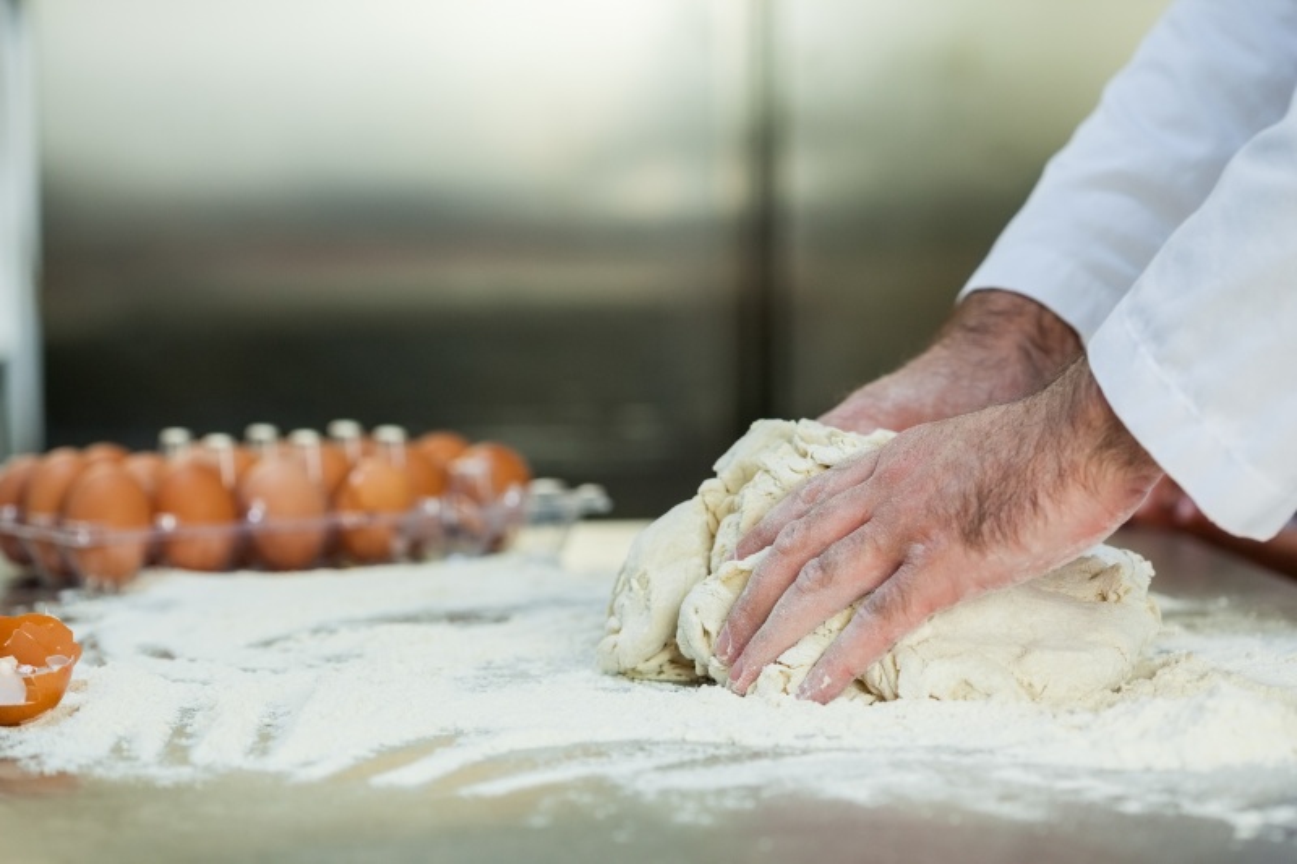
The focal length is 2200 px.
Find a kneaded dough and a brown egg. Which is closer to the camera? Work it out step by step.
Kneaded dough: pixel (924, 663), depth: about 75.0 cm
Brown egg: pixel (109, 516), depth: about 106.5 cm
Compare the depths: 75.0 < 106.5
Closer: kneaded dough
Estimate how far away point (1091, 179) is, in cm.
103.4
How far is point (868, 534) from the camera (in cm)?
74.5
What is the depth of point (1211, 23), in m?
1.035
